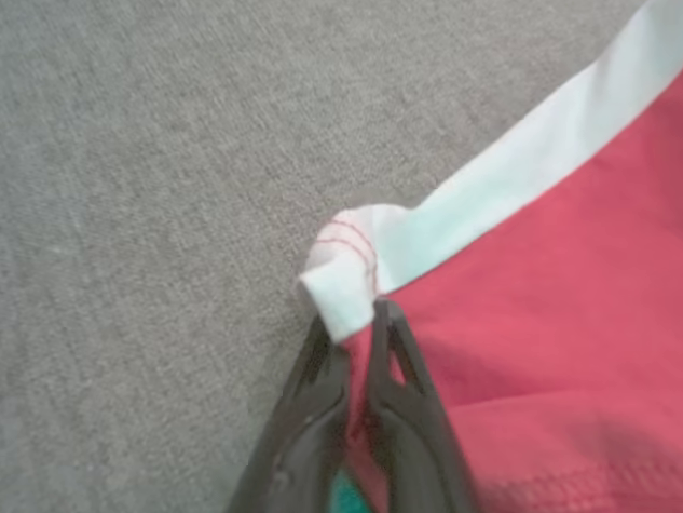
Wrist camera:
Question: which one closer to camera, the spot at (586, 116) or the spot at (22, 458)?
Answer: spot at (22, 458)

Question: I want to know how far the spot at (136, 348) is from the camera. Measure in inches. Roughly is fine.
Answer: 4

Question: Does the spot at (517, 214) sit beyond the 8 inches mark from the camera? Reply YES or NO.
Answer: NO.

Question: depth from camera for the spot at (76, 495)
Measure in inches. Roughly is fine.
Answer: 3

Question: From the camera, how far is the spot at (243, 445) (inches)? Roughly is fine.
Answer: 4

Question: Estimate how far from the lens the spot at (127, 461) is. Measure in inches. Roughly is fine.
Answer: 3

